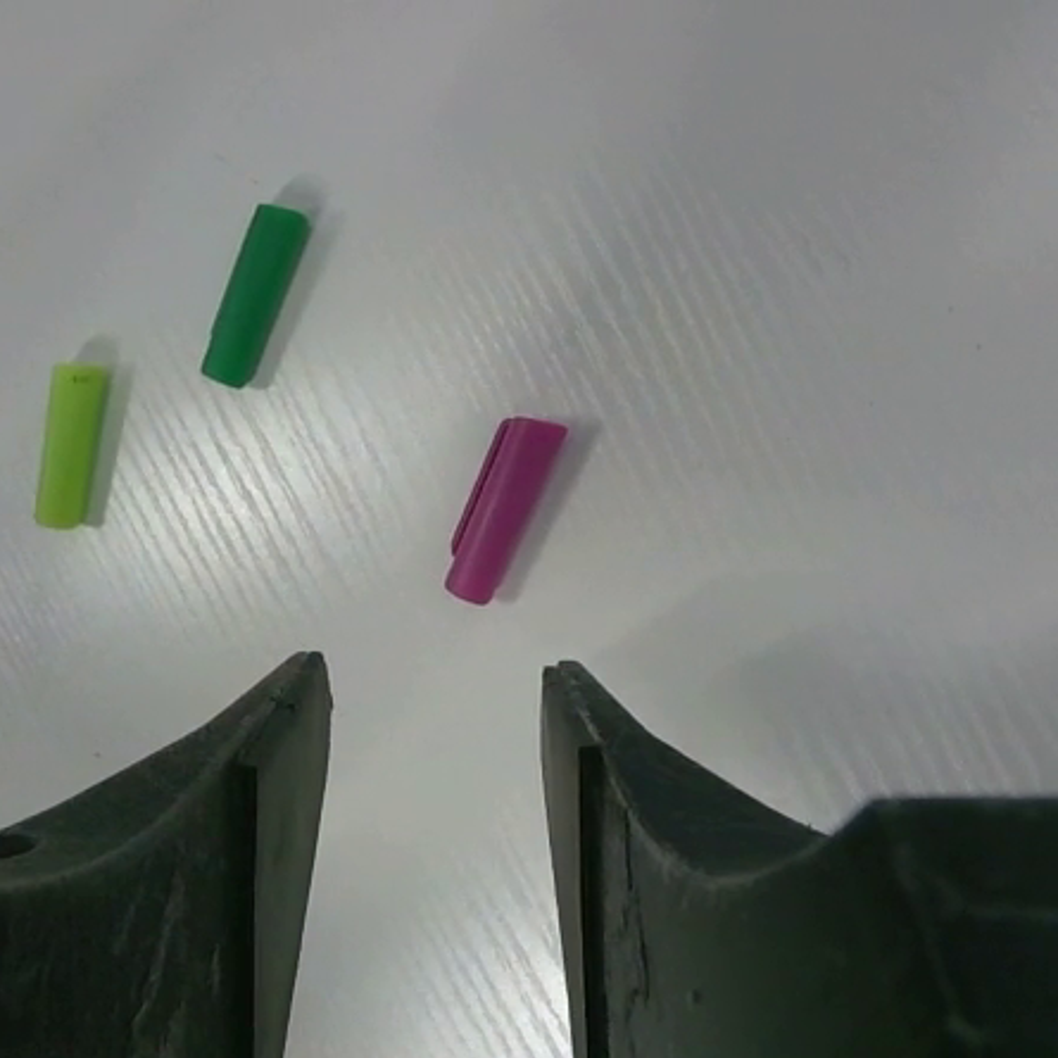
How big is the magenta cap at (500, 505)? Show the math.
Actual size ≈ 4.1 cm
Opposite edges: (463, 597), (537, 419)
Apparent size = √((537 − 463)² + (597 − 419)²) = 193 px
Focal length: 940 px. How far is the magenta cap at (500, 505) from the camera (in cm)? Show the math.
Depth = focal length × actual size ÷ apparent size = 940 × 4.1 ÷ 193 = 20.0 cm
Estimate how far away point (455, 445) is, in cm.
20.5
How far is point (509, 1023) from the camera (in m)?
0.217
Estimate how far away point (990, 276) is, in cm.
16.8
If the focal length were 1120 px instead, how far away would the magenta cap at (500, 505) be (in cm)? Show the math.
Depth = focal length × actual size ÷ apparent size = 1120 × 4.1 ÷ 193 = 23.8 cm
